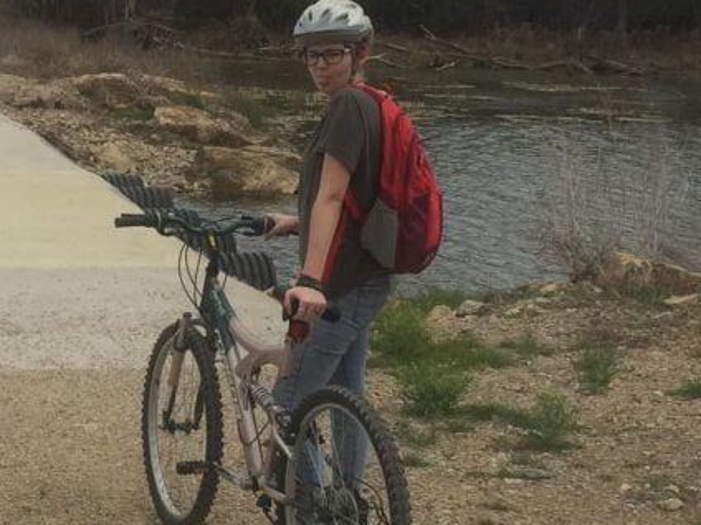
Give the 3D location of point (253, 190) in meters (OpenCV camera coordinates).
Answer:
(-1.27, -0.94, 16.96)

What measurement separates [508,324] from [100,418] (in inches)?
123

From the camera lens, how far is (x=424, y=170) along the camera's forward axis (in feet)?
12.7

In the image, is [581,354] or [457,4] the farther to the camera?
[457,4]

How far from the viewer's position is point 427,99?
32582mm

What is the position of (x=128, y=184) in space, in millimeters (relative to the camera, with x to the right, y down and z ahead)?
(-2518, -886, 14508)

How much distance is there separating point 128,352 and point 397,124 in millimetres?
3880

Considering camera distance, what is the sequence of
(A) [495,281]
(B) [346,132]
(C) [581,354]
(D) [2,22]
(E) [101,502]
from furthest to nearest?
(D) [2,22], (A) [495,281], (C) [581,354], (E) [101,502], (B) [346,132]

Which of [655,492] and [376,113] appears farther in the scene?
[655,492]

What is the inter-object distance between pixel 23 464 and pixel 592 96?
3171 cm

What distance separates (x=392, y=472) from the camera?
11.4 feet

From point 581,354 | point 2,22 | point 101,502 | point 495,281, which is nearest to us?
point 101,502

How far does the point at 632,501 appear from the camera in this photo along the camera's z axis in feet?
17.1

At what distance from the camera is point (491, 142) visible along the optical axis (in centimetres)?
2440

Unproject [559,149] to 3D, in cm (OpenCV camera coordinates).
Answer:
(366, -203, 2355)

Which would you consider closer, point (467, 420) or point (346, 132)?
point (346, 132)

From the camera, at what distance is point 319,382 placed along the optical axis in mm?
3965

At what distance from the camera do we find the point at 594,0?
5425 centimetres

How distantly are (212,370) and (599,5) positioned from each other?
52.2m

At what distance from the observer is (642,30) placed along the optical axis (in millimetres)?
53899

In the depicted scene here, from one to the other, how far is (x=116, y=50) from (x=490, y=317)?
1020 inches

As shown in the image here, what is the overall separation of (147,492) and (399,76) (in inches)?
1362

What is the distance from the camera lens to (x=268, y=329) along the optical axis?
26.6 ft
